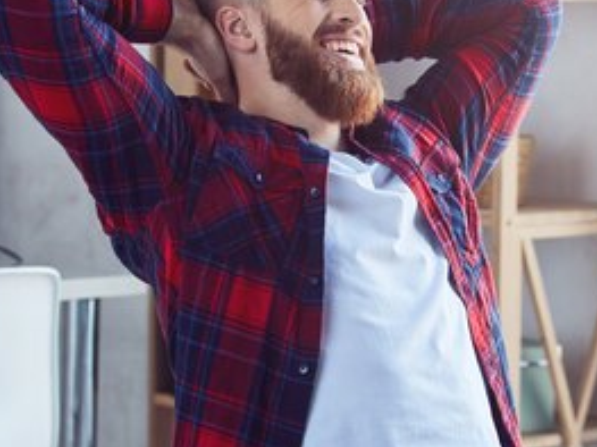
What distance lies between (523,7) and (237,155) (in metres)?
0.61

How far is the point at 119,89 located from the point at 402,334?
416mm

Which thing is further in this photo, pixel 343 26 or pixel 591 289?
pixel 591 289

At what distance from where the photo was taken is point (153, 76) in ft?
8.32

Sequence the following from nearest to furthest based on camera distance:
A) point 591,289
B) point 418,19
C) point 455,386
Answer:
point 455,386
point 418,19
point 591,289

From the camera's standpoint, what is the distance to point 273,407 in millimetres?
2413

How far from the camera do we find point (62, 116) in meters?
2.49

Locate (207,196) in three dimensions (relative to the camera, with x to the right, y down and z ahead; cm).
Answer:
(-10, -3, 250)

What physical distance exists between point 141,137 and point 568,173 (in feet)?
5.21

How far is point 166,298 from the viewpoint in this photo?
8.27 feet

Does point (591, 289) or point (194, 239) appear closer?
point (194, 239)

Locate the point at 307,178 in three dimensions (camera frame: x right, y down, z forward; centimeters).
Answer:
(1, -5, 250)

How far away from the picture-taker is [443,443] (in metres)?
2.41

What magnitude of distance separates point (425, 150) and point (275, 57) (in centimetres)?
21

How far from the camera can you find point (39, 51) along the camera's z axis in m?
2.47

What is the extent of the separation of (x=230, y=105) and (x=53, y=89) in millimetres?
246

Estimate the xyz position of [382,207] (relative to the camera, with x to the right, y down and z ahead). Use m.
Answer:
(0.09, -0.02, 2.51)

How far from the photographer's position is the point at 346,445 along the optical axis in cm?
239

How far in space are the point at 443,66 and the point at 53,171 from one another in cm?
187

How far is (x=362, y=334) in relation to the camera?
242cm

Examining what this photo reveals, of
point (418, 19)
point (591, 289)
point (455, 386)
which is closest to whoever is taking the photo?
point (455, 386)

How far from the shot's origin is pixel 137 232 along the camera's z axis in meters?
2.54
